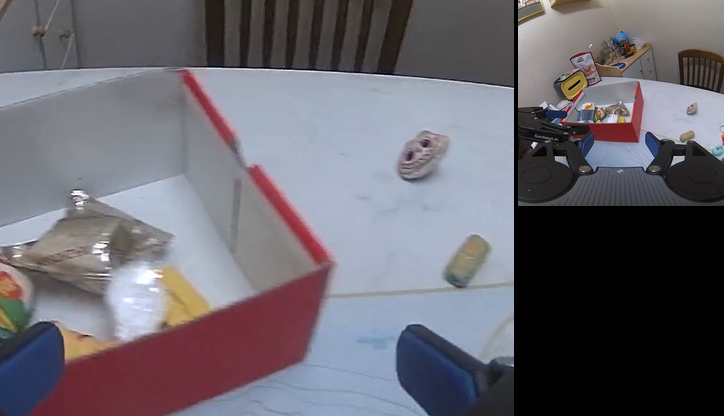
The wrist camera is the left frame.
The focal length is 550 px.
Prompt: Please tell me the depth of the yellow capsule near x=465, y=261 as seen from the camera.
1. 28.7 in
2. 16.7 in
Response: 2

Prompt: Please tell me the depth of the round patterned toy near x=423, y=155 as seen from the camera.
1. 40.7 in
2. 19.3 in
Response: 2

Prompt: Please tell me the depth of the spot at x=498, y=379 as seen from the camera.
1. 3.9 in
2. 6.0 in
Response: 1

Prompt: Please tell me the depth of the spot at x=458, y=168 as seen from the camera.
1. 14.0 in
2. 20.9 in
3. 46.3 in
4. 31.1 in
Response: 2

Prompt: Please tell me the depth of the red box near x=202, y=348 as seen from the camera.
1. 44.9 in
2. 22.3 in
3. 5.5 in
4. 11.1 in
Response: 4

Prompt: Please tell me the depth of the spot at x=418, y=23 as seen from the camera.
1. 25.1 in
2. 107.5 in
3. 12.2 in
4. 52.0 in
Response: 4

